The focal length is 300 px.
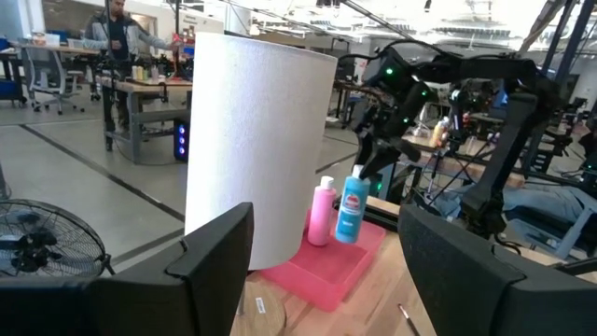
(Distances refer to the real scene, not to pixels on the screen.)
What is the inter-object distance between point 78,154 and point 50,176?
67.4cm

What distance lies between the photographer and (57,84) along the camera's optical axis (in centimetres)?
501.9

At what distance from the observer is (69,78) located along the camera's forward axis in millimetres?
5112

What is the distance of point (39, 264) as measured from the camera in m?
1.366

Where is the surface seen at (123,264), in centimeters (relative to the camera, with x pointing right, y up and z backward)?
(-109.7, -58.3, -185.9)

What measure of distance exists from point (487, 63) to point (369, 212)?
0.499 m

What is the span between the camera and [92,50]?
4.703 metres

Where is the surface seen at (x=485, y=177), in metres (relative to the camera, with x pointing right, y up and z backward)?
(0.434, -0.017, -0.702)

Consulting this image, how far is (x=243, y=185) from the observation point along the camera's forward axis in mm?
314

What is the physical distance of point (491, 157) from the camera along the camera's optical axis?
2.280 ft

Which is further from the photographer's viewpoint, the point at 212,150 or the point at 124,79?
the point at 124,79

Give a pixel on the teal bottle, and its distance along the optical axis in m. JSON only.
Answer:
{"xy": [352, 208], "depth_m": 0.616}

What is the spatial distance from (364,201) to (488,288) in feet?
1.844

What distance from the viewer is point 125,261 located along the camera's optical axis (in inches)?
74.80

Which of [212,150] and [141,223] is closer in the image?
[212,150]

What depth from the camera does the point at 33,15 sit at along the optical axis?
15.339 feet

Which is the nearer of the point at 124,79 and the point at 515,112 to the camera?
the point at 515,112

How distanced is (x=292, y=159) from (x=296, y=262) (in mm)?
390
